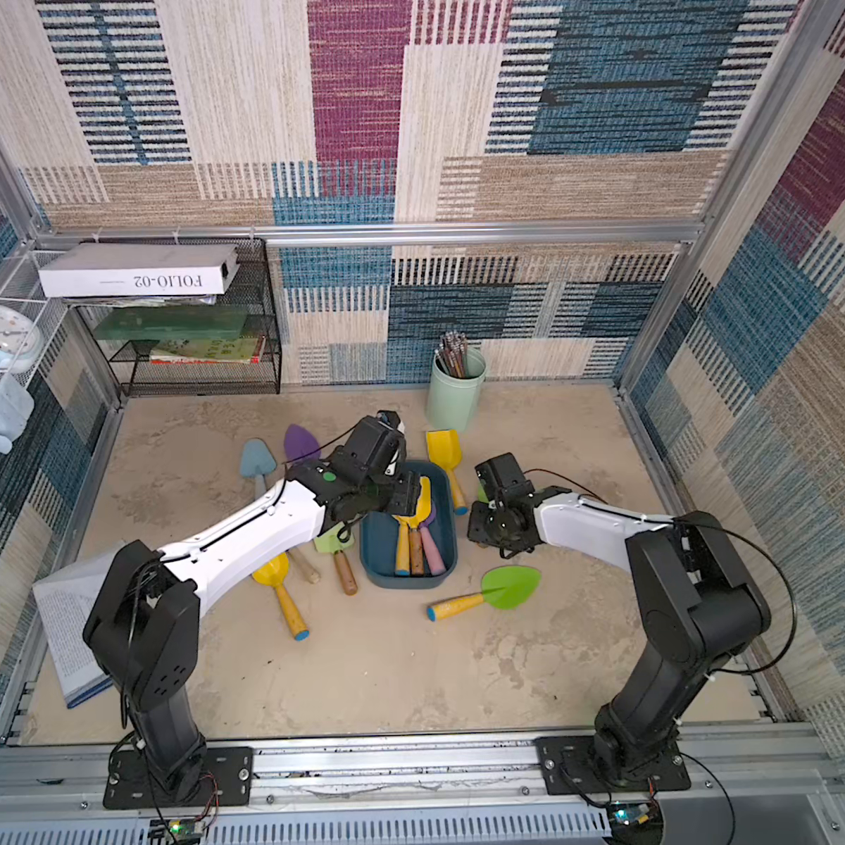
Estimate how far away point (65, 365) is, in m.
1.077
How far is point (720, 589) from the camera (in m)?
0.506
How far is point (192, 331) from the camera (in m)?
0.954
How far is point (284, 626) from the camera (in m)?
0.884
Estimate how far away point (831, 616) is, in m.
0.747
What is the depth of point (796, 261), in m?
0.784
